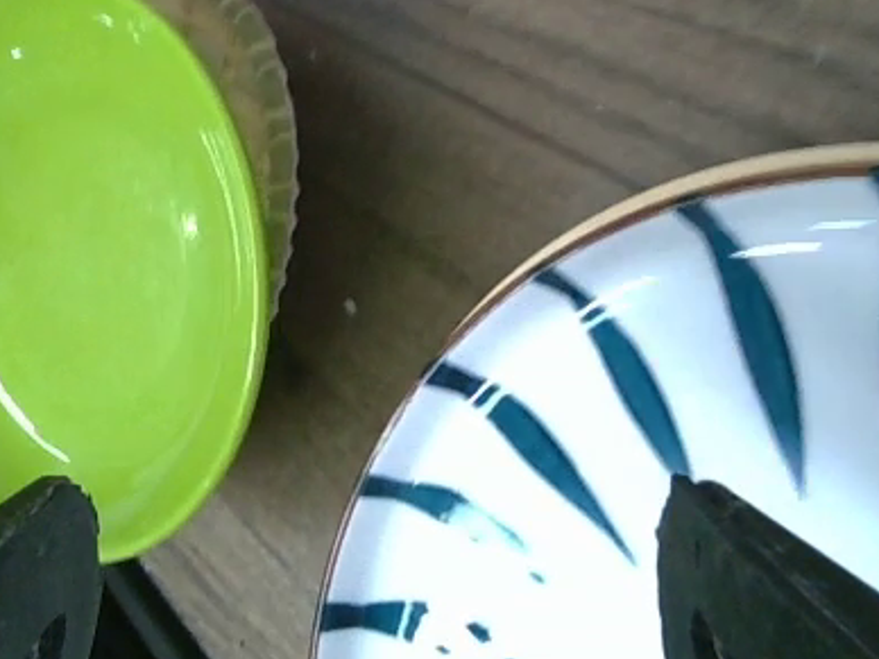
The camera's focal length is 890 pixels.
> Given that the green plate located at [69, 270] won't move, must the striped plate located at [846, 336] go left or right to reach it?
Left
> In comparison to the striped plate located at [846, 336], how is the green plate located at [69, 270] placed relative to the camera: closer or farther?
Farther
